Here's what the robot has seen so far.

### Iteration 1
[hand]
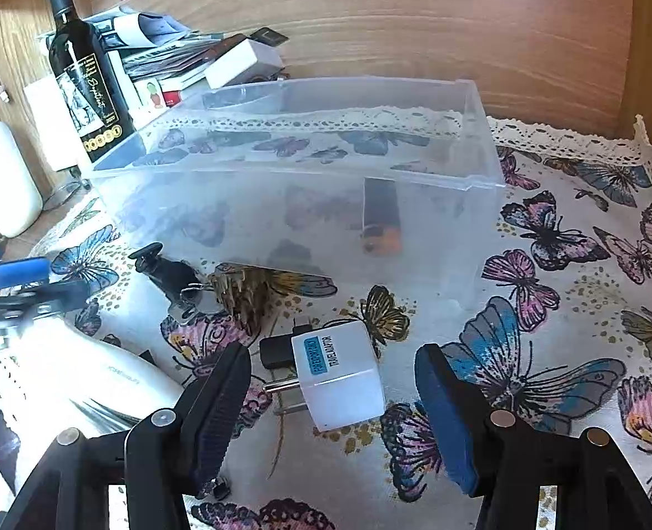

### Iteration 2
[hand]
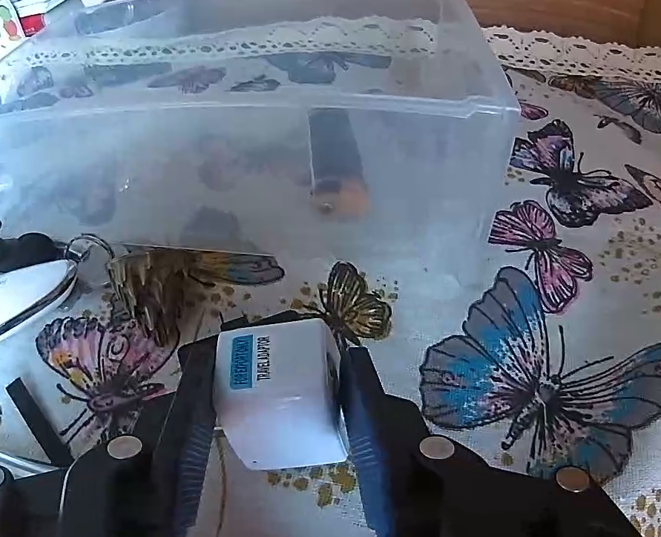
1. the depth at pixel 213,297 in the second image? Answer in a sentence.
The distance between the lens and pixel 213,297 in the second image is 7 inches.
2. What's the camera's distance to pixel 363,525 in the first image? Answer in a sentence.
The camera is separated from pixel 363,525 in the first image by 4 inches.
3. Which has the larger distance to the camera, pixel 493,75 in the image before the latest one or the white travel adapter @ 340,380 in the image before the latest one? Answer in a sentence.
Between pixel 493,75 in the image before the latest one and the white travel adapter @ 340,380 in the image before the latest one, the more distant from the lens is pixel 493,75 in the image before the latest one.
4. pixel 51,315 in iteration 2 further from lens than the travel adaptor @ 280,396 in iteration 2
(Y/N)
Y
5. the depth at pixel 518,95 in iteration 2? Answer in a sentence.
Pixel 518,95 in iteration 2 lies at roughly 10 inches from the camera.
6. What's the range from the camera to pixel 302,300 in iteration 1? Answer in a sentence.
The distance between the lens and pixel 302,300 in iteration 1 is 7 inches.
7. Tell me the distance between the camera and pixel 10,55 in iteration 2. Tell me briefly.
Pixel 10,55 in iteration 2 sits 8 inches from the camera.
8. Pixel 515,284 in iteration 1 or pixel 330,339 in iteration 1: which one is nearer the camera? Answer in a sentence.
Between pixel 515,284 in iteration 1 and pixel 330,339 in iteration 1, the one that comes first in depth is pixel 330,339 in iteration 1.
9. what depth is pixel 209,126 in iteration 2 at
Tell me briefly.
Pixel 209,126 in iteration 2 sits 5 inches from the camera.
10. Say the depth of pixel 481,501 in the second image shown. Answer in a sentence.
The estimated depth of pixel 481,501 in the second image shown from the camera is 3 inches.
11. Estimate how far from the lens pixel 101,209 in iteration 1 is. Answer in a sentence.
The camera is separated from pixel 101,209 in iteration 1 by 12 inches.
